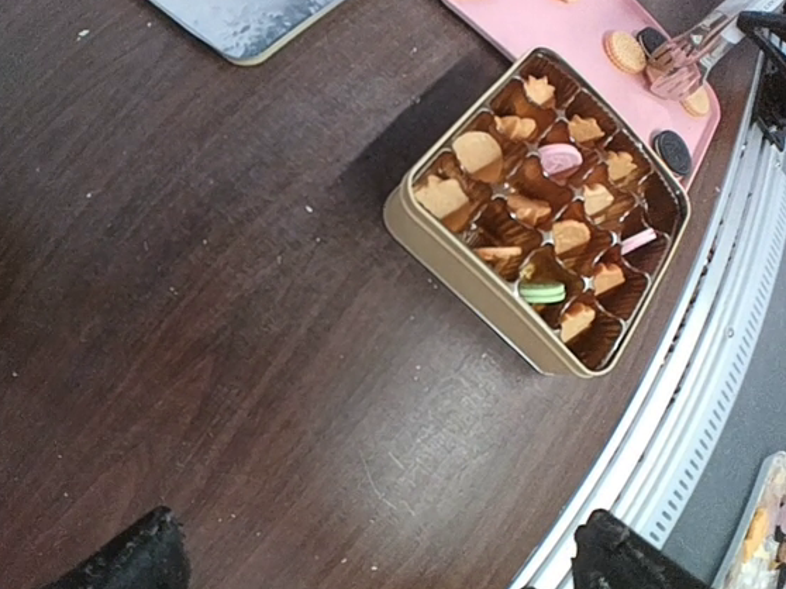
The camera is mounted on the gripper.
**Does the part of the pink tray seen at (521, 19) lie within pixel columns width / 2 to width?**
yes

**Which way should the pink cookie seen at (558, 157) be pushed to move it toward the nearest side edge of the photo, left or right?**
right

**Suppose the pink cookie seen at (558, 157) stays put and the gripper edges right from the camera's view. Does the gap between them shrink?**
yes

